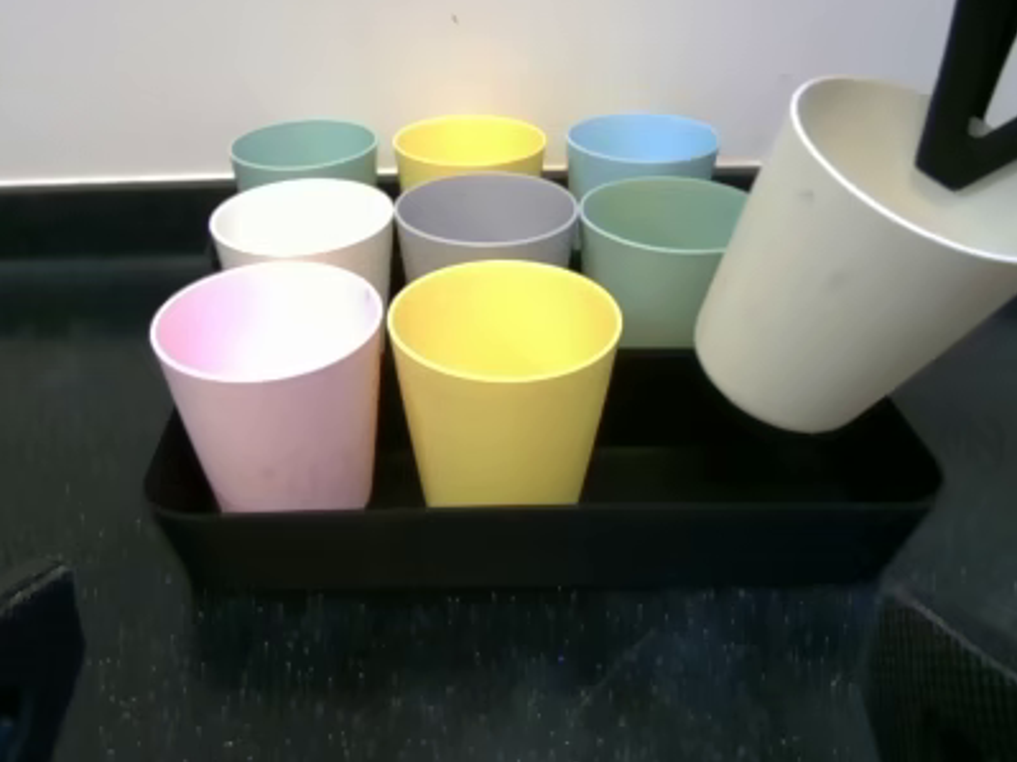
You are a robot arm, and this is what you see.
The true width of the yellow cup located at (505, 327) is 7 centimetres.
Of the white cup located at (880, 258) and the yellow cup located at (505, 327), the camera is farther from the yellow cup.
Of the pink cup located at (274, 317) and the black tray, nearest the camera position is the black tray.
